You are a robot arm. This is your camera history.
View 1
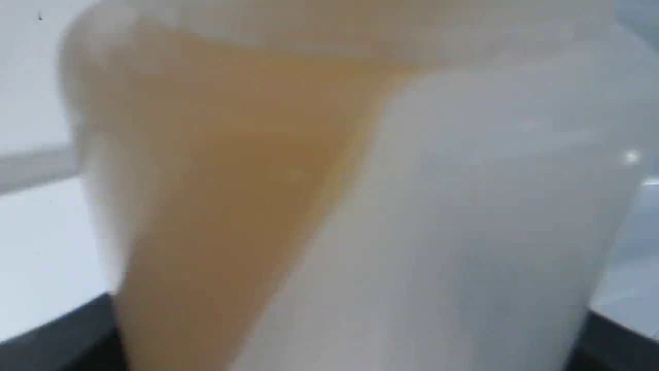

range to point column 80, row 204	34.1 centimetres
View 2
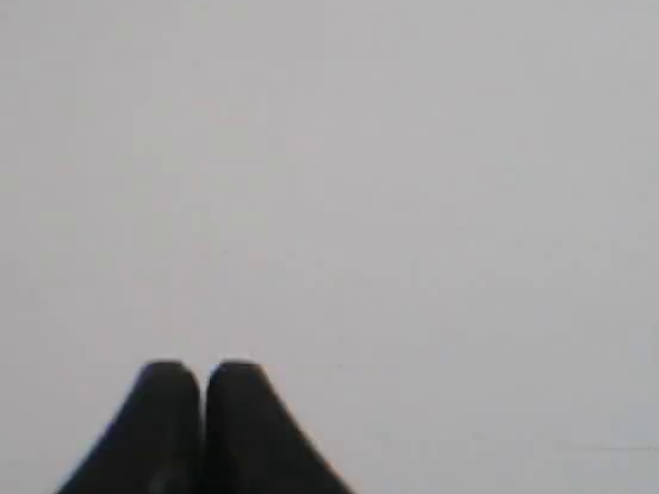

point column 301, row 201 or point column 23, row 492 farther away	point column 301, row 201
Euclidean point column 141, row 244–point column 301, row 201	8.2 centimetres
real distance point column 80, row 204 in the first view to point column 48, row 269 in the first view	6.6 centimetres
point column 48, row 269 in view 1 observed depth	36.1 centimetres
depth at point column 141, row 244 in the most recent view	43.8 centimetres
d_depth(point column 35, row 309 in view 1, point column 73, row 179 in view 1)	6.8 centimetres
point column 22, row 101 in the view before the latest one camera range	23.9 centimetres
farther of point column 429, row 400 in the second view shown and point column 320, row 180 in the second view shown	point column 320, row 180 in the second view shown
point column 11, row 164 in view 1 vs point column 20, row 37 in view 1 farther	point column 11, row 164 in view 1
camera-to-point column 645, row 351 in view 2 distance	43.4 centimetres
